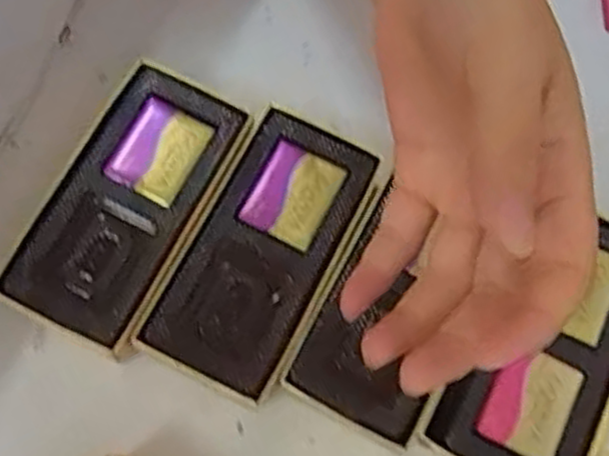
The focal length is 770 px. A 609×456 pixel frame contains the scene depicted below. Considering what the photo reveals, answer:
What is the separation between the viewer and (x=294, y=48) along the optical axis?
0.37 metres

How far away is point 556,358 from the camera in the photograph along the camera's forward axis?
30.1 centimetres

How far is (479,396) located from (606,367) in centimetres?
5.6

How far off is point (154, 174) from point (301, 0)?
0.401ft

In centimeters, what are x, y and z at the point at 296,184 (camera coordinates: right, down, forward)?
(-0.3, -1.8, 31.8)

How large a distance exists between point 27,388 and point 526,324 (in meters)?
0.21

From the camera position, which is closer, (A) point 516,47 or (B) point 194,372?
(A) point 516,47

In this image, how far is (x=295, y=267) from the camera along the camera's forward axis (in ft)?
1.01

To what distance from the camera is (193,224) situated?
1.026 feet

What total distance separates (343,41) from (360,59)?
12 mm

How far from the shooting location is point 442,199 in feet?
0.83

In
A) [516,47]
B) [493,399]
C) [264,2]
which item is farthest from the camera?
[264,2]

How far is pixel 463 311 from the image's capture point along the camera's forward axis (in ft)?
0.76

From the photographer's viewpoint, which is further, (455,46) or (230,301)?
(230,301)

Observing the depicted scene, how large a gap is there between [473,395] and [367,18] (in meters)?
0.19

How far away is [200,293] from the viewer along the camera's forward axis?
306mm

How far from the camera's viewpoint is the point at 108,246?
1.007ft

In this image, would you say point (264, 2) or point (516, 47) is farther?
point (264, 2)

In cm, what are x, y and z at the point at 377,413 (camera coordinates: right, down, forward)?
(2.8, 7.1, 29.4)

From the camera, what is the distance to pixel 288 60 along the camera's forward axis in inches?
14.53

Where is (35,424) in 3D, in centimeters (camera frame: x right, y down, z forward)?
(-11.0, 8.0, 31.5)

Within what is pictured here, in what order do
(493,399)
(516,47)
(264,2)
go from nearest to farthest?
1. (516,47)
2. (493,399)
3. (264,2)

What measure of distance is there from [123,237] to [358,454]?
0.13 metres
